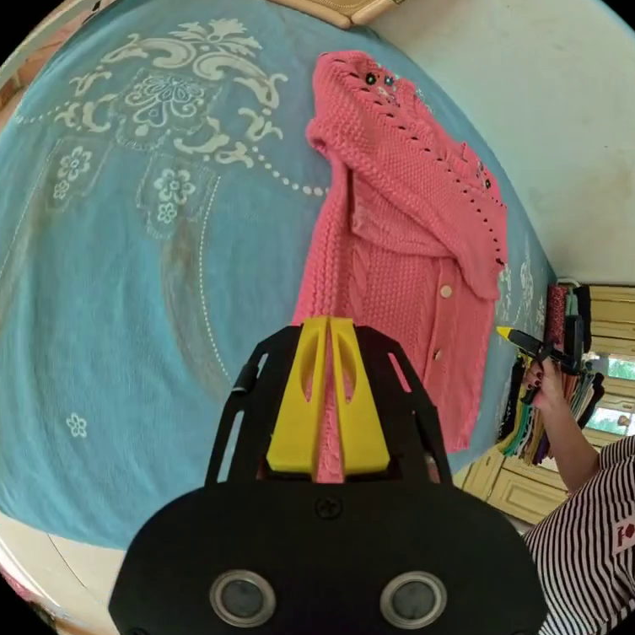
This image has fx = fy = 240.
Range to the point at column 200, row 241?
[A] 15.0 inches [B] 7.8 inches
B
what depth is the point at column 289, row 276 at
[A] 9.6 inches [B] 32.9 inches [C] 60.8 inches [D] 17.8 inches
A
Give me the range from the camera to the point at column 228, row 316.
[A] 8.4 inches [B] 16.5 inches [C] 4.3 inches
A
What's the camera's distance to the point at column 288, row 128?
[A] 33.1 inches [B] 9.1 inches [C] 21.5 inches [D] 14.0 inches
B
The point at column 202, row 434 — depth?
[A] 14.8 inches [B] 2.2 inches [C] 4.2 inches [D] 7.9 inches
D
